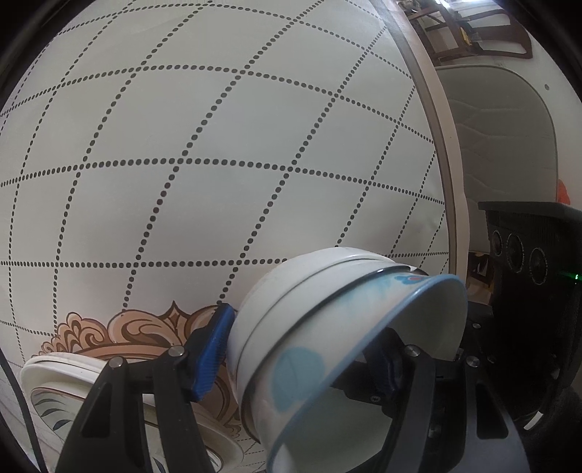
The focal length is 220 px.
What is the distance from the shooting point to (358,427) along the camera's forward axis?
103 mm

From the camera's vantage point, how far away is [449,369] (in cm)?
6.2

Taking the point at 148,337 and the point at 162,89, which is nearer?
the point at 162,89

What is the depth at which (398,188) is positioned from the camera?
0.16 m

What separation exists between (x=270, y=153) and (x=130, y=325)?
5.52 inches

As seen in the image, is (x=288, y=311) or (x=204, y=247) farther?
(x=204, y=247)

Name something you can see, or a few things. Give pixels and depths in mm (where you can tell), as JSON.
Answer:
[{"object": "table", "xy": [218, 163], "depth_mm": 109}, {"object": "padded chair", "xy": [502, 145]}]

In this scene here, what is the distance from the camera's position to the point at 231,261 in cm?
12.8

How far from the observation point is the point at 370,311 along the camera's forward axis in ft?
0.23

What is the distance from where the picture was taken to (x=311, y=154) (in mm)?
128

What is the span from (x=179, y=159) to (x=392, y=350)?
0.439ft

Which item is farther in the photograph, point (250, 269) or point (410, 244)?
point (410, 244)

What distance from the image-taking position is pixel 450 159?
7.34 inches

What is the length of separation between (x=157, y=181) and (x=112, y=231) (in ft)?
0.13

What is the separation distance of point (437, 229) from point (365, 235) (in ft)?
0.36

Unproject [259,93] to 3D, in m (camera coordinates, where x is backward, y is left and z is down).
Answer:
(-0.104, 0.019, -0.088)

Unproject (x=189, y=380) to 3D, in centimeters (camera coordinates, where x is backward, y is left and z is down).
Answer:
(-6.4, 3.7, 4.8)

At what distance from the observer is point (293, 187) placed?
0.426 ft
